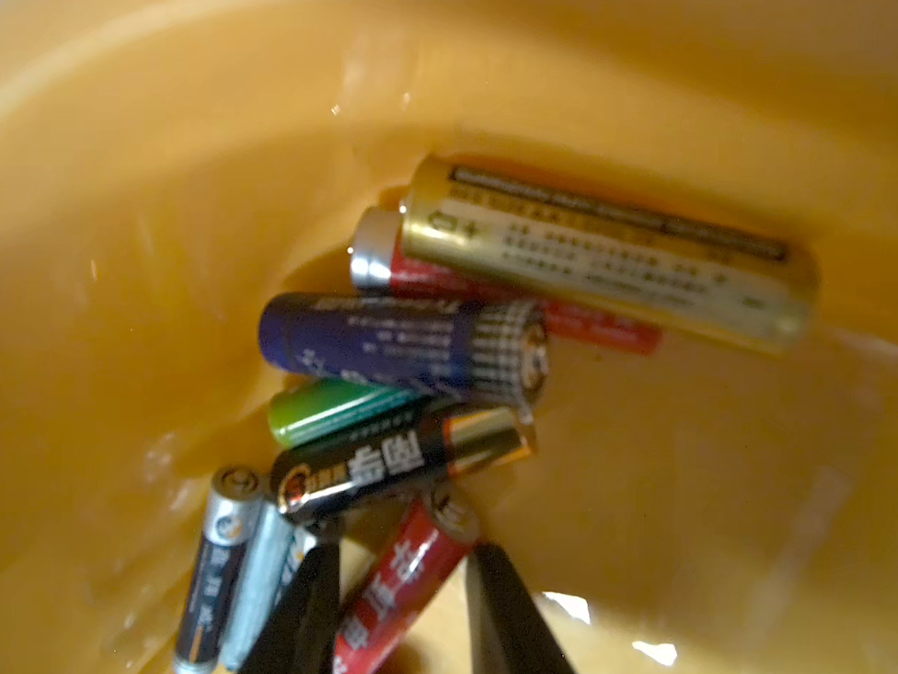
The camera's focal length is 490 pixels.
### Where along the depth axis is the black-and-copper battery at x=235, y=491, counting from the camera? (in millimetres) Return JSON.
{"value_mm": 97}

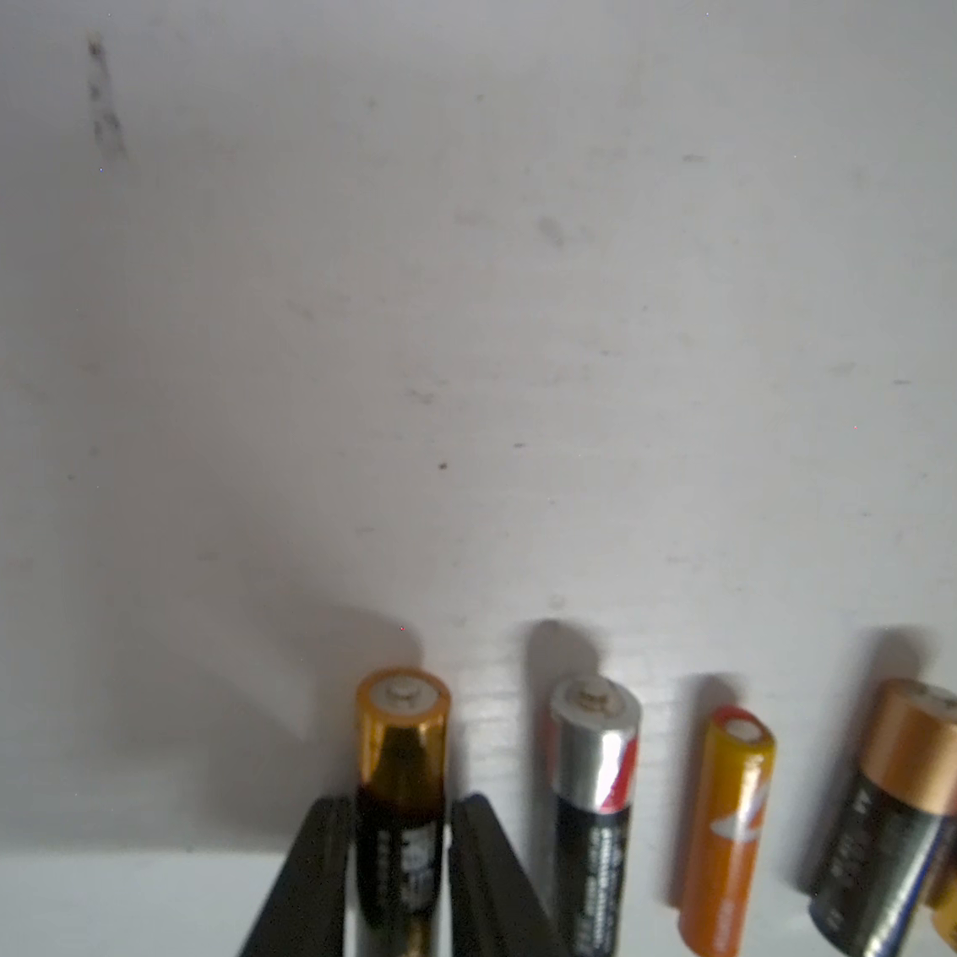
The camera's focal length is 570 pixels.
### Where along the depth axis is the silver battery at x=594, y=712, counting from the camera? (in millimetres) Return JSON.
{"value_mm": 86}

